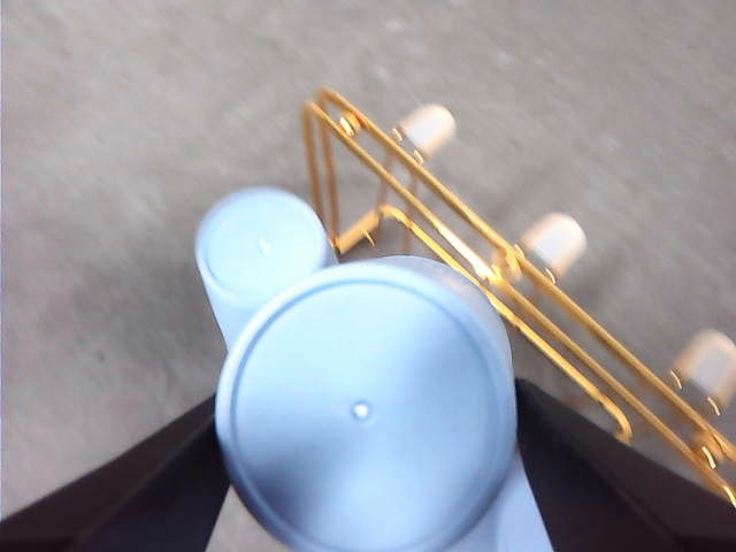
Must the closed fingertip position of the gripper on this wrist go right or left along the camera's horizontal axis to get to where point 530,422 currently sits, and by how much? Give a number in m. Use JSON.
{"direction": "right", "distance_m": 0.031}

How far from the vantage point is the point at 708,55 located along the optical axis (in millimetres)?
459

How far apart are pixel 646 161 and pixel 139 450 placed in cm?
43.4

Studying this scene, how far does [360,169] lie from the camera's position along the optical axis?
414mm

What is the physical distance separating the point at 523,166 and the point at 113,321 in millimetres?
329

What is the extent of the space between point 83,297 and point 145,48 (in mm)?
230

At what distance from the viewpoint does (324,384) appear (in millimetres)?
97

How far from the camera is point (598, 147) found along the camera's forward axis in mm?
423

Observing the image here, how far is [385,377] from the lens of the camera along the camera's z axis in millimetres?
96

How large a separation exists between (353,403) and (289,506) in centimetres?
2.2

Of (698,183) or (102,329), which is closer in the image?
(102,329)

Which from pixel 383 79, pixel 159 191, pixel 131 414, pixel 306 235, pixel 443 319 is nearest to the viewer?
pixel 443 319

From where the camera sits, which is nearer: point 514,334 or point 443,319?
point 443,319

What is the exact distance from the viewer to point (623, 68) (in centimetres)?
45.3

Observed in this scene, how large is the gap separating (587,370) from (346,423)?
30.2 cm

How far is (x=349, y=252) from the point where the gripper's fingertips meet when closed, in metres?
0.27

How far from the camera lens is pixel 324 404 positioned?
9.7cm

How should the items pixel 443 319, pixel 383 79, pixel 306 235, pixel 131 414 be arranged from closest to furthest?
1. pixel 443 319
2. pixel 306 235
3. pixel 131 414
4. pixel 383 79

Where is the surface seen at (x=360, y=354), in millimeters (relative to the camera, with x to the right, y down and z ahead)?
(-3, 15, 97)

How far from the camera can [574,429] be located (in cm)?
9.6

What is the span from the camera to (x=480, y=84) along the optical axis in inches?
17.56

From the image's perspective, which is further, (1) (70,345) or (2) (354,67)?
(2) (354,67)

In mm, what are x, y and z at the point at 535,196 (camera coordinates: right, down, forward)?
(124, -61, 406)

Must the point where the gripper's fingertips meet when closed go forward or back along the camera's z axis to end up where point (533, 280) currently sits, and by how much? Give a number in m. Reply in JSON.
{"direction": "forward", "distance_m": 0.082}

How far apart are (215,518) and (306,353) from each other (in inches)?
1.61

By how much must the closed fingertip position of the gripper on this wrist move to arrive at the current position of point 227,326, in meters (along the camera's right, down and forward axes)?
(-0.070, -0.006, 0.115)

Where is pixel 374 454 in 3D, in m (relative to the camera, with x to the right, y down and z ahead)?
(-0.001, 0.033, 0.096)
